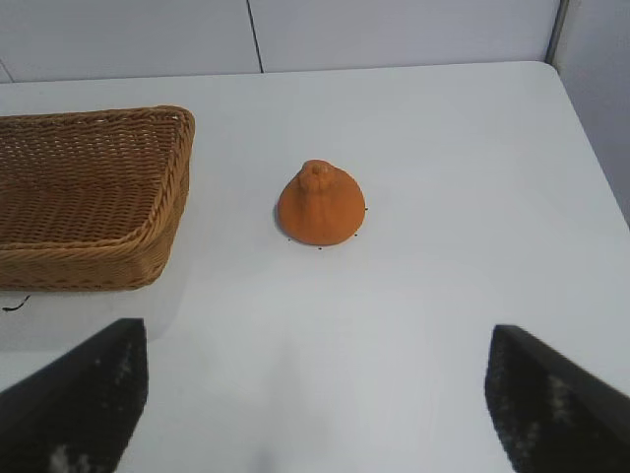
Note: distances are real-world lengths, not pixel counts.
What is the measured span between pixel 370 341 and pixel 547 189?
0.820ft

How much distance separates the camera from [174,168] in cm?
44.5

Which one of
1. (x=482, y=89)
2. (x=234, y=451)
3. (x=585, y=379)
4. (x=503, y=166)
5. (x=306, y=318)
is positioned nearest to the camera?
(x=585, y=379)

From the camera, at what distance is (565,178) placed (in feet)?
1.695

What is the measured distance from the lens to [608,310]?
16.10 inches

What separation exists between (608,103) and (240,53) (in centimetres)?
46.3

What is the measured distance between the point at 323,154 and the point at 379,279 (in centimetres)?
18.6

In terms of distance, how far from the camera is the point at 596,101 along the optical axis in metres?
0.614

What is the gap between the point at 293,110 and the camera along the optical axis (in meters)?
0.634

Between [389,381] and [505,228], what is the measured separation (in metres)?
0.194

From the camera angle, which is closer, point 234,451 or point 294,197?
point 234,451

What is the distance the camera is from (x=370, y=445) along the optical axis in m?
0.349

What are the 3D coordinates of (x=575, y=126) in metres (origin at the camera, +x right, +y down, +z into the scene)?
(0.289, -0.111, 0.574)

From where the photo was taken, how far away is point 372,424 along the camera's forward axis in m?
0.359

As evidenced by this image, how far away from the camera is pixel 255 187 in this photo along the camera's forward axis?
0.540 m

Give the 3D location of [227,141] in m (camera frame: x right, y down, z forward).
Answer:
(-0.107, -0.099, 0.599)

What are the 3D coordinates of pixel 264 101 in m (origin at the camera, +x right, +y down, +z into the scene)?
(-0.069, -0.159, 0.652)

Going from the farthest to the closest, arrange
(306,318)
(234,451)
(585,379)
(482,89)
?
(482,89)
(306,318)
(234,451)
(585,379)

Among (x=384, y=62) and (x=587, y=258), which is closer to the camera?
(x=587, y=258)

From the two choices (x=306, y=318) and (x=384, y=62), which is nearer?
(x=306, y=318)

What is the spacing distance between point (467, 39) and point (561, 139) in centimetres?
19.4

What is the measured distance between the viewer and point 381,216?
0.499 metres

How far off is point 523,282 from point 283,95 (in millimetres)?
384
